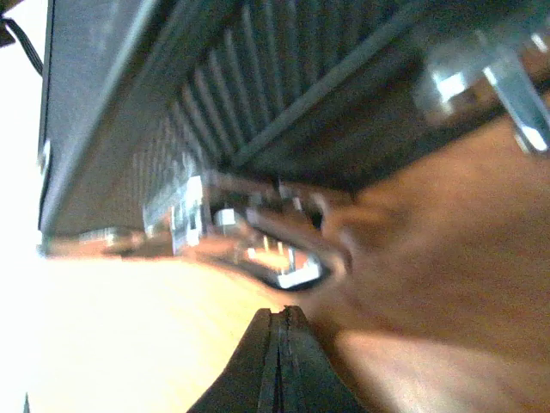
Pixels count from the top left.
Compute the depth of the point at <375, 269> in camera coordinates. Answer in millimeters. 79
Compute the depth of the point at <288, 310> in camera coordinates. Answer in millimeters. 93
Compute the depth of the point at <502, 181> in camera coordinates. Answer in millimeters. 60
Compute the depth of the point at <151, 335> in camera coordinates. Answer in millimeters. 173
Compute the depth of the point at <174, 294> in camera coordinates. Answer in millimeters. 157
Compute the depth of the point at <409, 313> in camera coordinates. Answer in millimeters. 72
